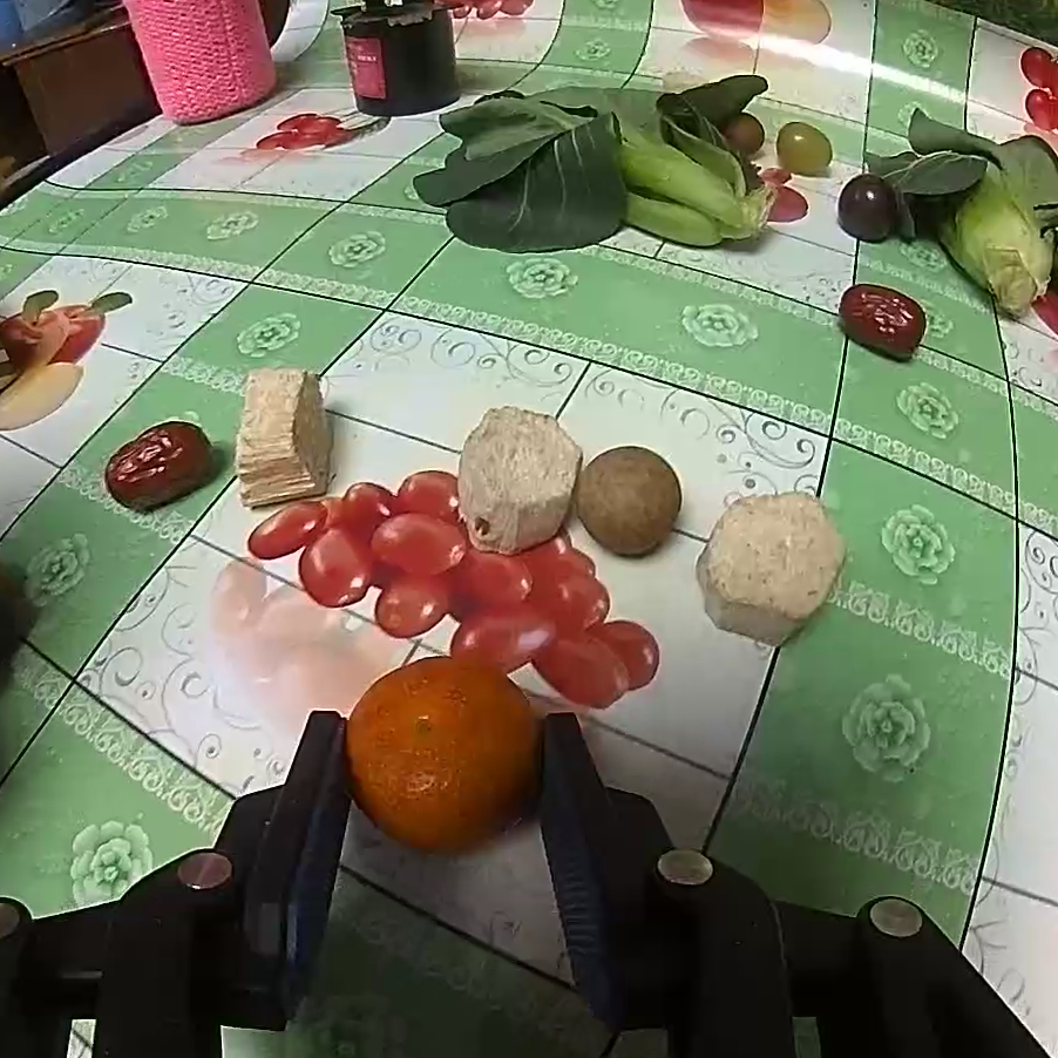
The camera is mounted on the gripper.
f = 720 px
Which direction, right or left in the image, do you nudge the brown round fruit @ (630, 488) to move it farther from the orange @ (441, 737)?
right
Suppose the brown round fruit @ (630, 488) and the orange @ (441, 737) switched positions. On which side of the brown round fruit @ (630, 488) would the orange @ (441, 737) then be, left or right?
right
